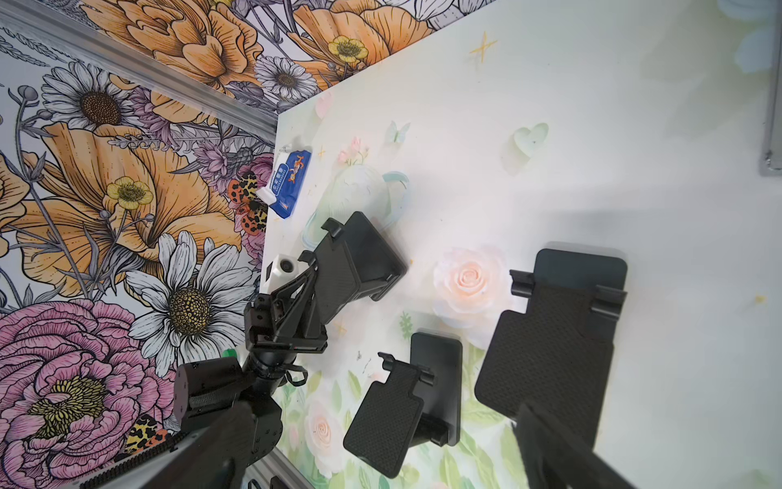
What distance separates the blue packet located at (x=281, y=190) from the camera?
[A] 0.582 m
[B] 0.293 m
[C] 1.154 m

A

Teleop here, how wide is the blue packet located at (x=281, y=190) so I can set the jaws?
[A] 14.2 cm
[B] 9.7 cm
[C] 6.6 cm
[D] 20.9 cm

C

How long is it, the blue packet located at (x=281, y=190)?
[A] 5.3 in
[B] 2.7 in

A

